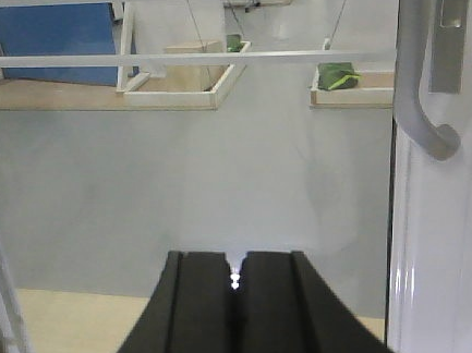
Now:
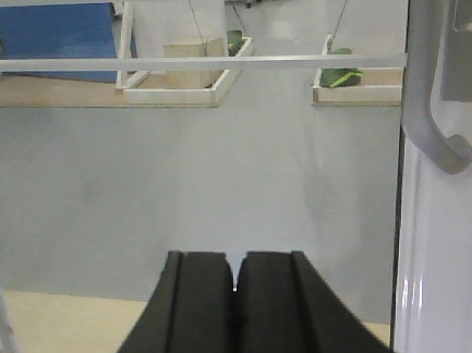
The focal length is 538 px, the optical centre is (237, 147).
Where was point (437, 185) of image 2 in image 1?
[427, 173]
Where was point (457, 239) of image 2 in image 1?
[446, 223]
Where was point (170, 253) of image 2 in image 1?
on the gripper
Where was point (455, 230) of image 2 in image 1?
[444, 215]
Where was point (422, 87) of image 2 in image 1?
[411, 80]
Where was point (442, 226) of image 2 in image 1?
[432, 211]
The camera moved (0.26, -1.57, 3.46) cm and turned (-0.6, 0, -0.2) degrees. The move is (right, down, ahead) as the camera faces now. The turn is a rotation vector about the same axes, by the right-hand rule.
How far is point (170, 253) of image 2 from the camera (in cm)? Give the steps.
In image 1: it moves with the camera, so can't triangulate
Depth ≈ 11.4 cm
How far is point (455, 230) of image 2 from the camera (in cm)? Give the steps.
In image 1: (444, 215)
Lens distortion: small
With the camera's turn undone = (444, 215) rotated by (0.6, 0, 0.2) degrees = (444, 210)
Disparity in y = 210 − 230 = -20 px
Pixels from centre = 210 − 147 = 63 px
Depth = (focal length × move down − pixels from centre × move ahead) ÷ disparity = (538 × (-1.57) − 63 × 3.46) ÷ (-20) = (-844.66 − 217.98) ÷ (-20) = -1062.64 ÷ (-20) = 53.1 cm
